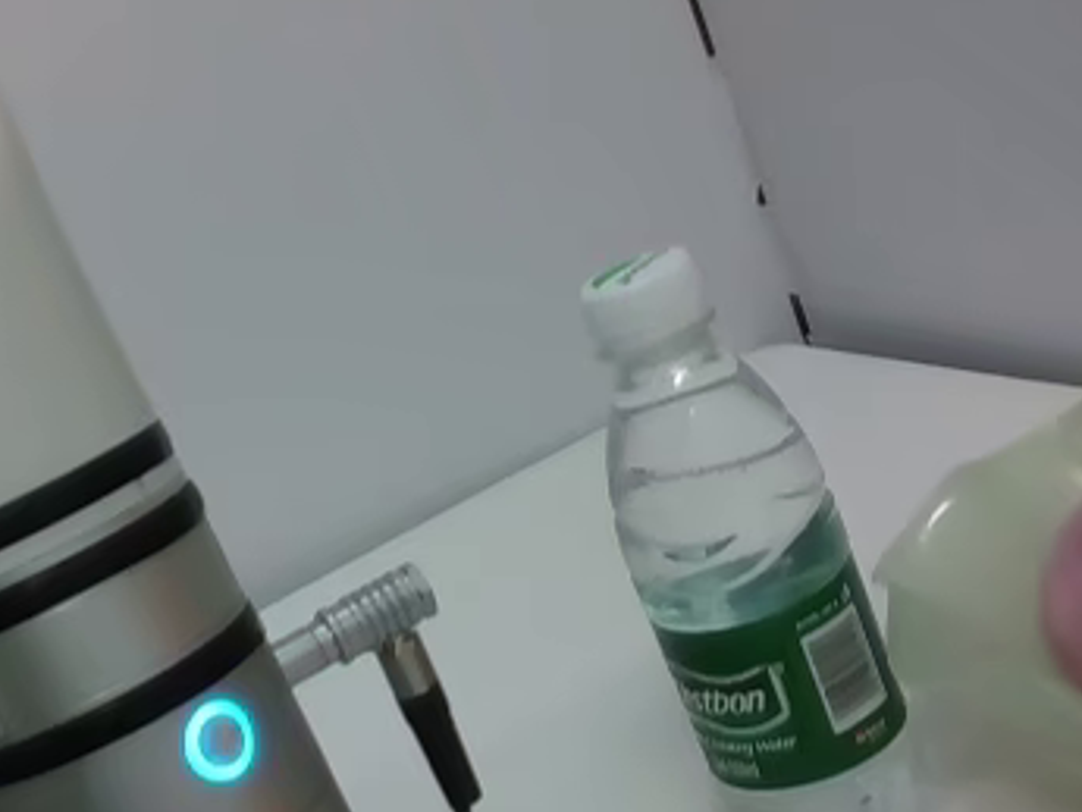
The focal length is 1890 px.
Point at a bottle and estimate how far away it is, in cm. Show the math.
Position in the image: (729, 528)
Opposite edges: (639, 596), (839, 520)
Size in pixels = sqrt((839 - 639)**2 + (596 - 520)**2) = 214 px
Physical size ~ 5.7 cm
Distance from the camera = focal length * physical size / size in pixels = 1890 * 5.7 / 214 = 50.3 cm
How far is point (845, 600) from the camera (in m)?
0.52
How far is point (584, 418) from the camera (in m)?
0.99
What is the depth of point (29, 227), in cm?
32.5
